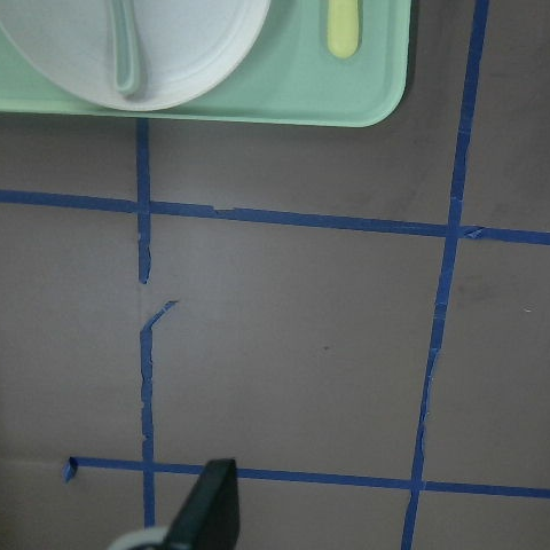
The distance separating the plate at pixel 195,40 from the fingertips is 344 mm.
